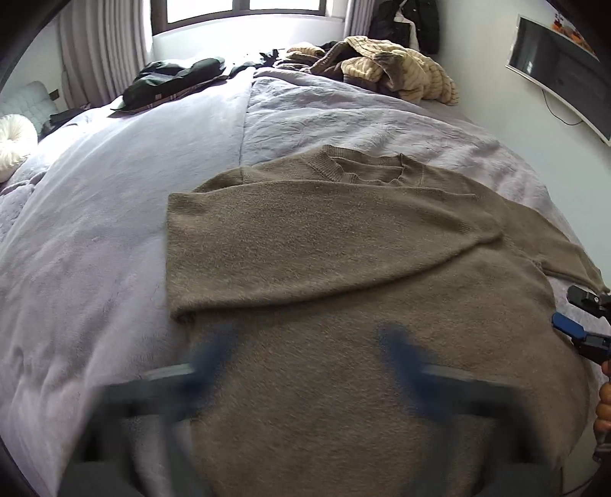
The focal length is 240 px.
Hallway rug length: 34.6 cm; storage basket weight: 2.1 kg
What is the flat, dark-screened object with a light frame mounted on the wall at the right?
It is a television.
Estimate the distance that separates the brown knit sweater at (343, 267) and pixel (463, 96). Round it.
Roughly 1.78 meters.
Looking at this photo, what's the depth of pixel (351, 390)? Round it.
Depth: 0.14 meters.
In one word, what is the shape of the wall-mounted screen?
Rectangular
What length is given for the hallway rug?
34.6 cm
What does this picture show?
A brown sweater lies partly folded on a bed with a pale fluffy cover, with gripper jaws at the edge of the view and more clothes piled near a window.
